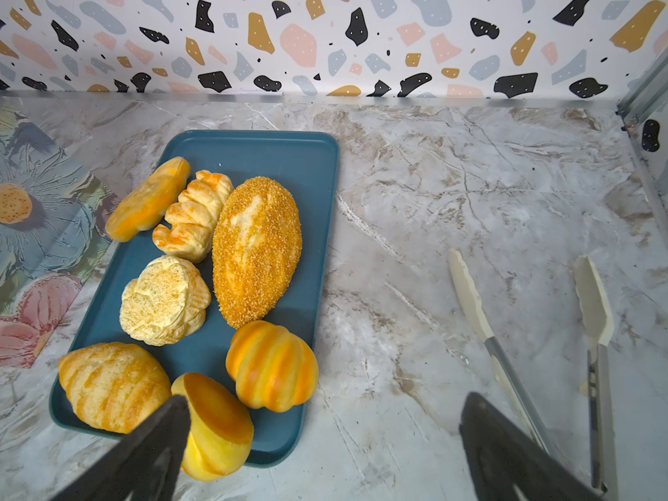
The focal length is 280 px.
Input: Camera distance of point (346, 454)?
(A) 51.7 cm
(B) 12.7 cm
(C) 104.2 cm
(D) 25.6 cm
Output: (D) 25.6 cm
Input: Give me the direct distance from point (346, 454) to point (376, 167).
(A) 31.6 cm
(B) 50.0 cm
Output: (A) 31.6 cm
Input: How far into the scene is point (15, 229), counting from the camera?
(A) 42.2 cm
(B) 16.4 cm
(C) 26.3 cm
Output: (C) 26.3 cm
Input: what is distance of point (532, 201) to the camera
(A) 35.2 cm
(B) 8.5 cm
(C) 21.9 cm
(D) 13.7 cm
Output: (A) 35.2 cm
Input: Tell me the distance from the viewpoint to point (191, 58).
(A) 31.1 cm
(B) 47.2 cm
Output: (B) 47.2 cm
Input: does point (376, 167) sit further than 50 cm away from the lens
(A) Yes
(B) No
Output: (B) No
